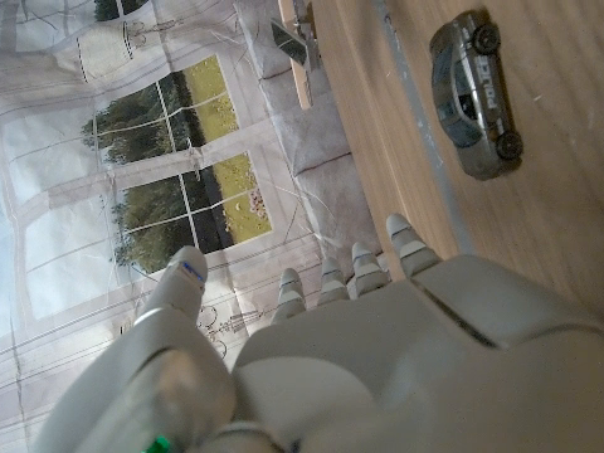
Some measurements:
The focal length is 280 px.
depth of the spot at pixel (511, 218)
Around 15.7cm.
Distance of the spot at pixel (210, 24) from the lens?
I'd say 56.4cm.
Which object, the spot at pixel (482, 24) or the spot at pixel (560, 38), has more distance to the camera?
The spot at pixel (482, 24), it's more distant.
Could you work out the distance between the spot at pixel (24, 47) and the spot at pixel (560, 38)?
My estimate is 88.7cm.
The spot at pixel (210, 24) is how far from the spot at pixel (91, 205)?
roughly 39.6cm
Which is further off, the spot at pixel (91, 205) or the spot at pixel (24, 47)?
The more distant is the spot at pixel (24, 47).
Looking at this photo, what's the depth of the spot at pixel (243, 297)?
The spot at pixel (243, 297) sits about 43.6cm away.
